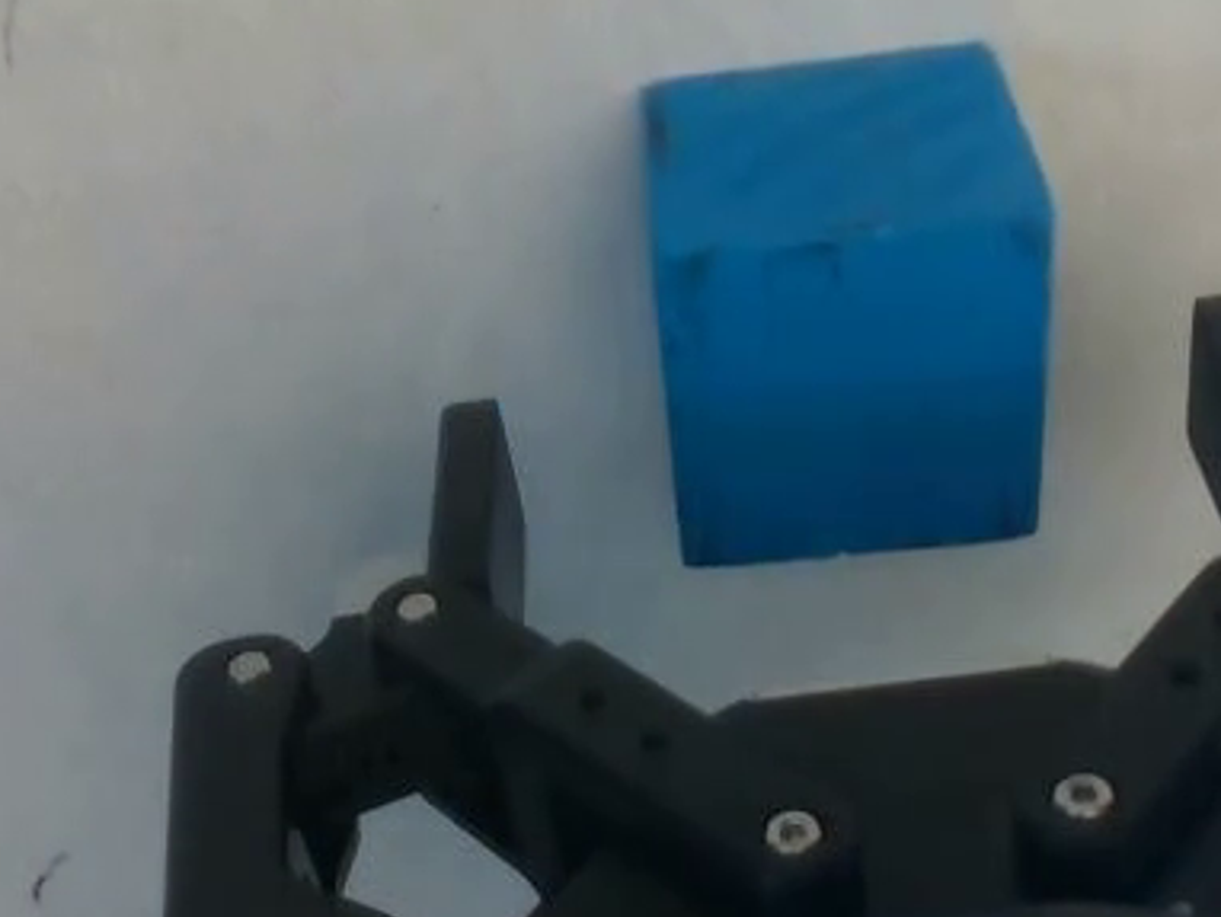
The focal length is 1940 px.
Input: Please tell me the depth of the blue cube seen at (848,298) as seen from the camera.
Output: Close to 23.6 centimetres.
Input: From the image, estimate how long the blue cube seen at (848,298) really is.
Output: Probably 6.6 centimetres.
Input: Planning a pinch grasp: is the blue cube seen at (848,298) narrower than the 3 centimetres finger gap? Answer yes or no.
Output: No.
